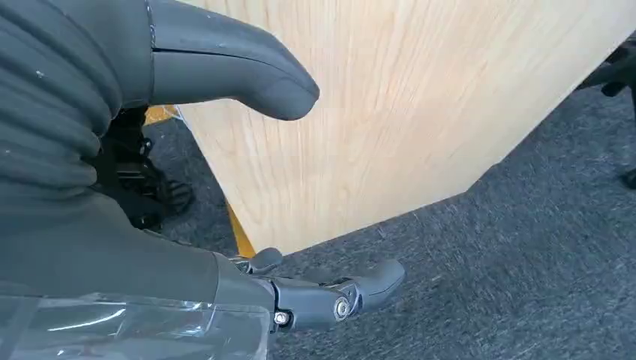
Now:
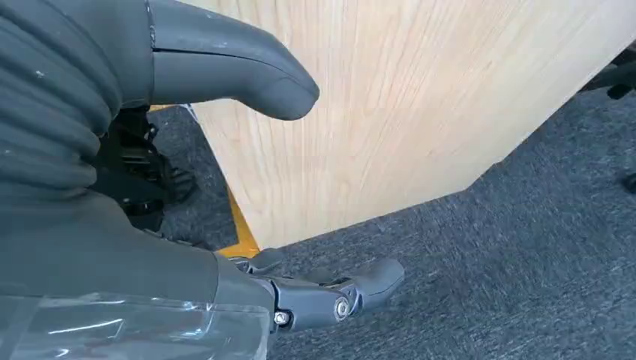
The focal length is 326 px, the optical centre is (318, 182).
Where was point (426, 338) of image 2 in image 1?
[432, 344]
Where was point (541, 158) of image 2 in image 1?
[539, 158]
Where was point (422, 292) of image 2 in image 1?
[426, 297]
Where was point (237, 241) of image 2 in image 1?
[237, 253]
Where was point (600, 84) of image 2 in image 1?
[594, 82]
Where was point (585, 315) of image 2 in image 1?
[592, 315]
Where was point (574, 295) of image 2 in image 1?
[579, 295]
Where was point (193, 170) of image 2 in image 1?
[190, 182]
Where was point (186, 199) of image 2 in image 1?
[184, 211]
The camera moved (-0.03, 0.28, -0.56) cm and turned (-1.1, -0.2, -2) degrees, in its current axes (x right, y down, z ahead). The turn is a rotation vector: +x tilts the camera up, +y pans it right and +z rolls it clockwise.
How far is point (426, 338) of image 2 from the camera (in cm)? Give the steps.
In image 1: (432, 344)
Lens distortion: small
Without the rotation = (432, 344) rotated by (1.1, 0.2, 2) degrees = (427, 340)
Parallax in y = 340 - 338 = 2 px, too small to triangulate
Depth by eye ≈ 70.4 cm
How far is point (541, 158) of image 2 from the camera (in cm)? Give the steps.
In image 1: (539, 158)
Lens distortion: small
Without the rotation = (539, 158) rotated by (1.1, 0.2, 2) degrees = (542, 159)
Parallax in x = 542 - 541 = 1 px, too small to triangulate
Depth by eye ≈ 93.7 cm
